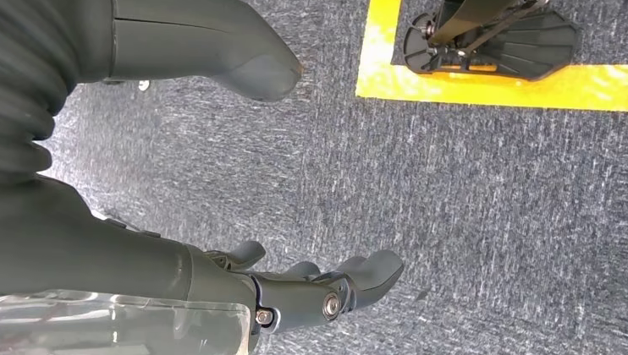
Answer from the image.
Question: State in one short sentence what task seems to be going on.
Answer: A robot hand is held open above the floor, but no clear task is visible.

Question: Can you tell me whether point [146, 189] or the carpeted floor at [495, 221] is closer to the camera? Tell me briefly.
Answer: Pretty sure it's the carpeted floor at [495, 221].

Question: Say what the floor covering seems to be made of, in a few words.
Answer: Grey carpet fibres

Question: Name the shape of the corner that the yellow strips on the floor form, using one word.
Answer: L-shaped

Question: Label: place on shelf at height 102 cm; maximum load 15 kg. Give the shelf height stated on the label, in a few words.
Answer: 102 cm

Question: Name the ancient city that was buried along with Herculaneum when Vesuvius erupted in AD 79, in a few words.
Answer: Pompeii

